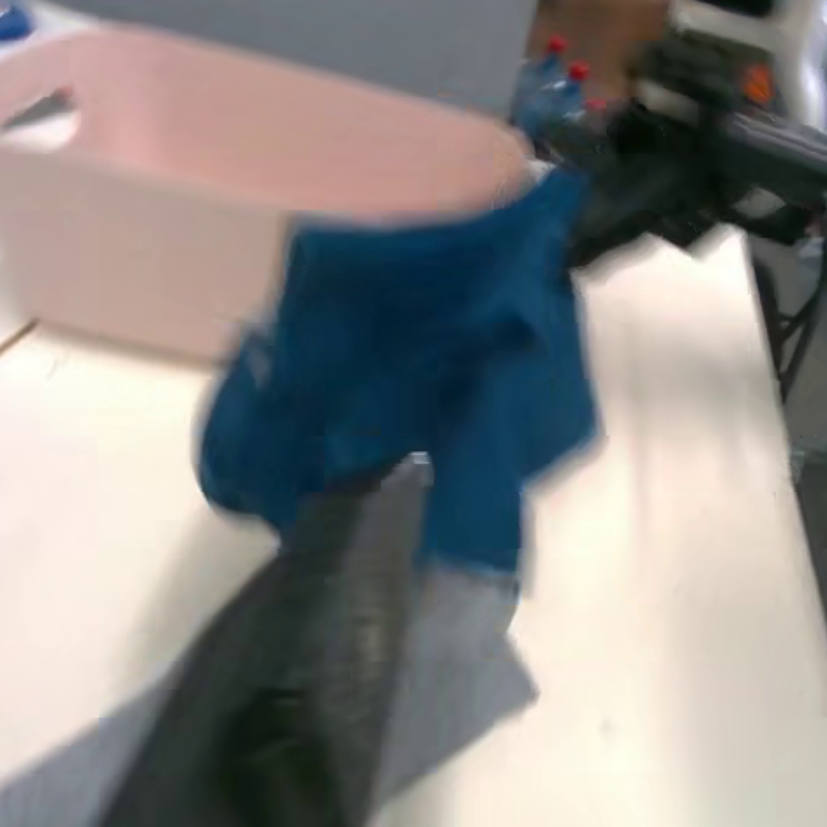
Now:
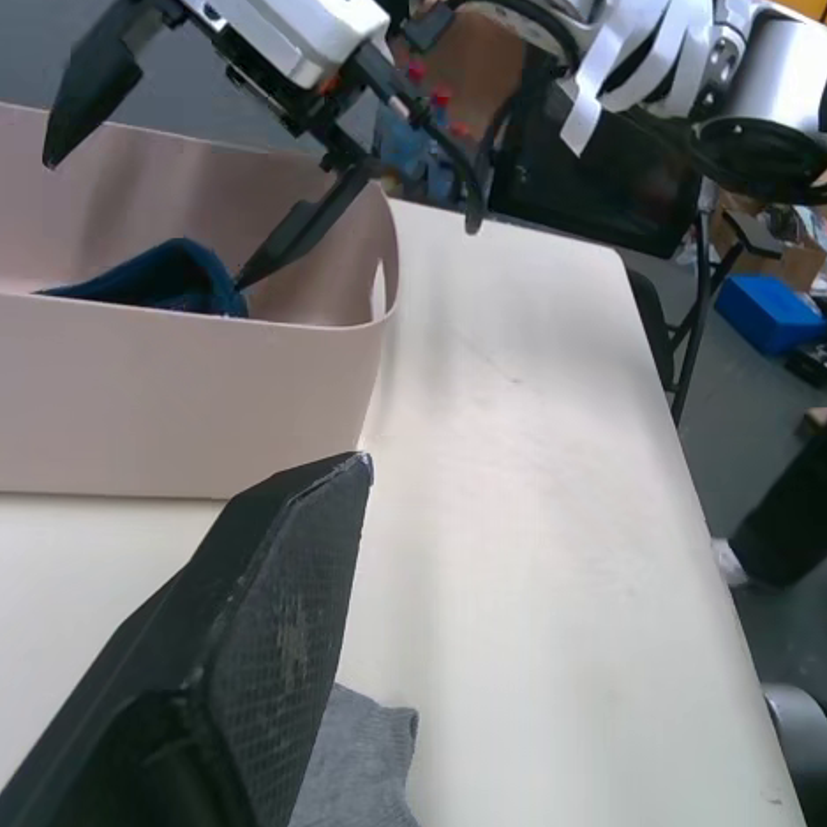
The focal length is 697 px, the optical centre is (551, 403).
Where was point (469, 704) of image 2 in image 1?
[566, 587]
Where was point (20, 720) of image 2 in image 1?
[227, 535]
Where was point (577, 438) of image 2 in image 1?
[681, 389]
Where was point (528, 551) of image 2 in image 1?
[627, 476]
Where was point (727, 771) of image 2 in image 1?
[783, 681]
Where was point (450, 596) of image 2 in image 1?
[557, 502]
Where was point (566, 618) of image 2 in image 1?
[655, 535]
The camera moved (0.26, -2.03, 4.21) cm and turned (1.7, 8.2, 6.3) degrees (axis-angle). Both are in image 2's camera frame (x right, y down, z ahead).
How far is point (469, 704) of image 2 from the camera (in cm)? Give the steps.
Match in image 1: (566, 587)
Lens distortion: small
With the camera's turn undone = (566, 587) rotated by (-1.7, -8.2, -6.3) degrees = (487, 613)
Parallax in y = 613 − 704 = -91 px
Pixels from centre = 613 − 403 = 210 px
Depth = (focal length × move down − pixels from centre × move ahead) ÷ parallax = (697 × (-2.03) − 210 × 4.21) ÷ (-91) = (-1414.91 − 884.1) ÷ (-91) = -2299.01 ÷ (-91) = 25.3 cm
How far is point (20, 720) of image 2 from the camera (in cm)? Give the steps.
Match in image 1: (227, 535)
Lens distortion: too large to triangulate
Estimated depth ≈ 20.6 cm
